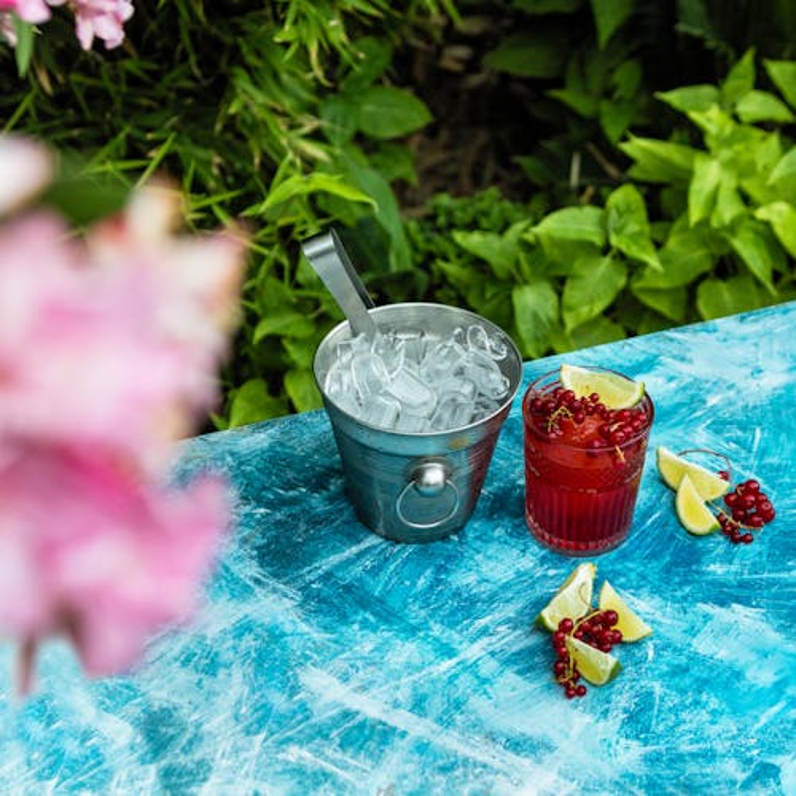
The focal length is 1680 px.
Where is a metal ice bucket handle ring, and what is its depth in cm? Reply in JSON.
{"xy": [429, 487], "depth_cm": 105.8}
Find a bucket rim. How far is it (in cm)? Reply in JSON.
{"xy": [425, 433], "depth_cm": 102.8}
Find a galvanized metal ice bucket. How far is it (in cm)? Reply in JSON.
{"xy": [416, 462], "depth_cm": 105.4}
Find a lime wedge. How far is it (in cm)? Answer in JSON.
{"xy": [602, 386], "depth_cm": 114.6}
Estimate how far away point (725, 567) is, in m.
1.107
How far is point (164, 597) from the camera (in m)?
0.574
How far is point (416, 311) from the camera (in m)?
1.151
